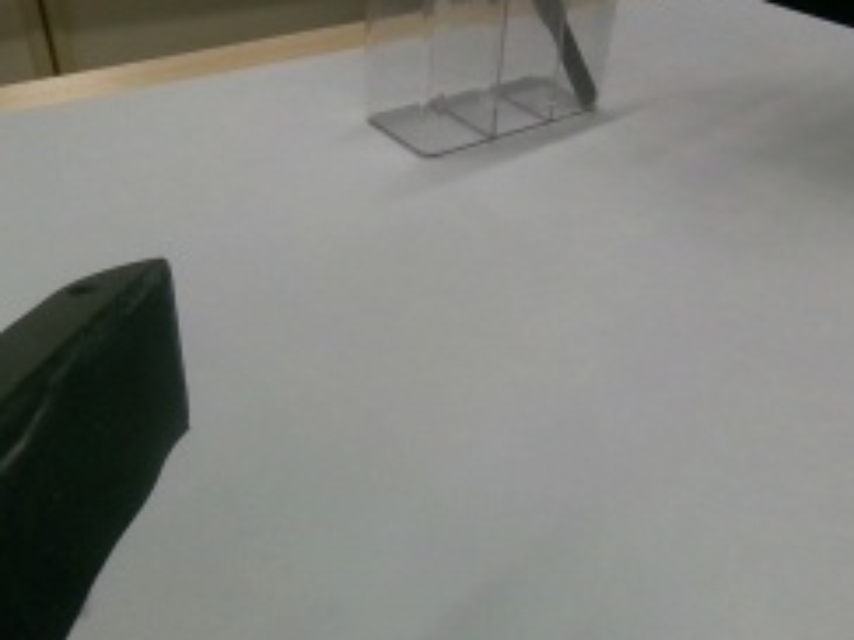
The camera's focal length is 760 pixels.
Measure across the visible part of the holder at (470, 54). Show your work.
Physical span ≈ 12.9 cm
Edges: (368, 39), (609, 25)
Span in pixels = √((609 - 368)² + (39 - 25)²) = 241 px
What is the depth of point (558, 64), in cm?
39.8
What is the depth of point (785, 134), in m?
0.428
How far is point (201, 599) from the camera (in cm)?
17.8
